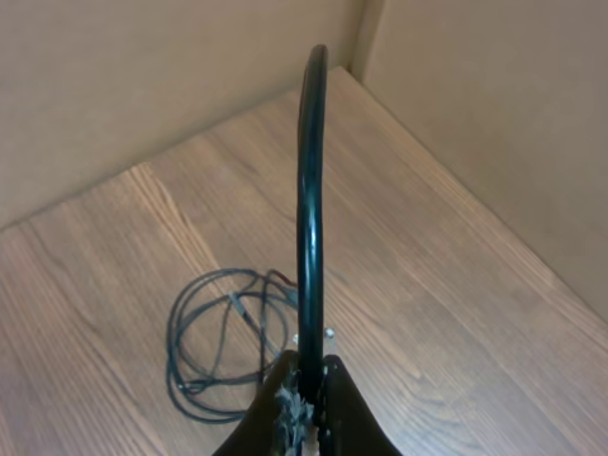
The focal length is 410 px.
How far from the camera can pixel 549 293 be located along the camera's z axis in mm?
570

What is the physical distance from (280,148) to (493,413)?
18.41 inches

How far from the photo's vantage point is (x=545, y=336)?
0.540 m

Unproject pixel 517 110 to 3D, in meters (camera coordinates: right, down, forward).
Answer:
(0.268, -0.147, 0.505)

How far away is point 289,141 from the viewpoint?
2.152ft

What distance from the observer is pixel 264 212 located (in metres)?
0.593

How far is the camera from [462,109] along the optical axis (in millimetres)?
576

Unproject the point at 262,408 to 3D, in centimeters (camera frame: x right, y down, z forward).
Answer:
(-0.7, 2.9, 6.7)

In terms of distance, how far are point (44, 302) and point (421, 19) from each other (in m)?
0.612

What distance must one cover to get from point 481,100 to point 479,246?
0.206m

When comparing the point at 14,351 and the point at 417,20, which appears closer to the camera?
the point at 14,351

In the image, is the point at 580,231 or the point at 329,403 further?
the point at 580,231

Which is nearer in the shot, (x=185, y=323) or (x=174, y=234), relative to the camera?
(x=185, y=323)

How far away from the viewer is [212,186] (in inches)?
23.81

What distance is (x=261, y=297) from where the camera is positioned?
53.5 cm

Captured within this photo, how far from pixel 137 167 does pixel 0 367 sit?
30.0cm

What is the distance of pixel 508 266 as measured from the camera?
58.5 cm

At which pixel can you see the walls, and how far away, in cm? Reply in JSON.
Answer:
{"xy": [545, 127], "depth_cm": 48.7}
